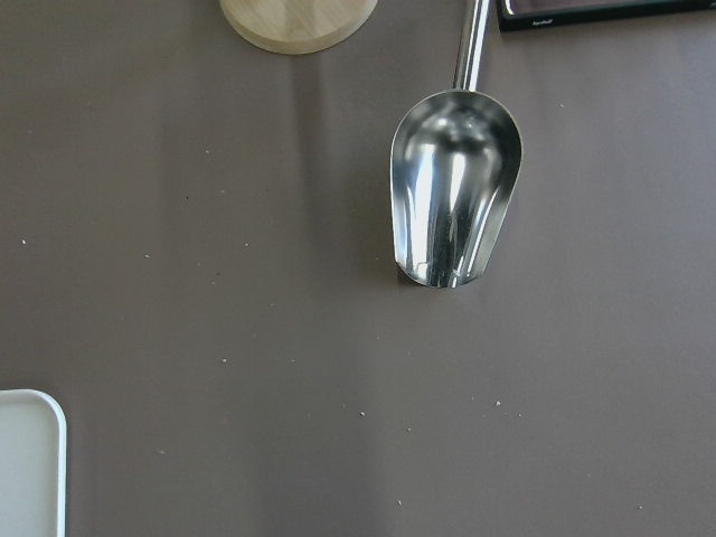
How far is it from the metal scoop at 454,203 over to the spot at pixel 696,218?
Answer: Roughly 0.190 m in a straight line.
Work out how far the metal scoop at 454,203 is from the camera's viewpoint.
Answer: 0.402 m from the camera.
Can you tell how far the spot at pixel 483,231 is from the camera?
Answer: Roughly 0.394 m.
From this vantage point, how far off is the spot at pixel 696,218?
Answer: Maybe 0.404 m.
